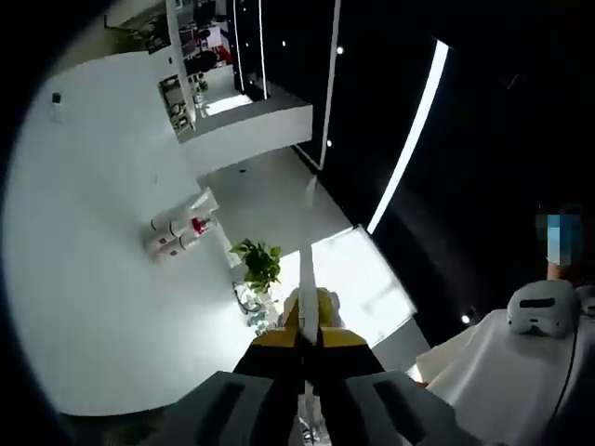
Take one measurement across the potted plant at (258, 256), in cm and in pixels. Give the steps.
Physical size ~ 32.3 cm
Endpoints: (251, 240), (271, 283)
Size in pixels = sqrt((271 - 251)**2 + (283 - 240)**2) = 47 px
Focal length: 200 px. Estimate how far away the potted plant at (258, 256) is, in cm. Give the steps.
Depth = focal length * physical size / size in pixels = 200 * 32.3 / 47 = 137.4 cm
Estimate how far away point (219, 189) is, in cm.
333.6
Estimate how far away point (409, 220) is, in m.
2.476
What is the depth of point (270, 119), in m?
2.554
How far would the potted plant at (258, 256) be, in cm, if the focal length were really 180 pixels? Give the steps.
Depth = focal length * physical size / size in pixels = 180 * 32.3 / 47 = 123.7 cm
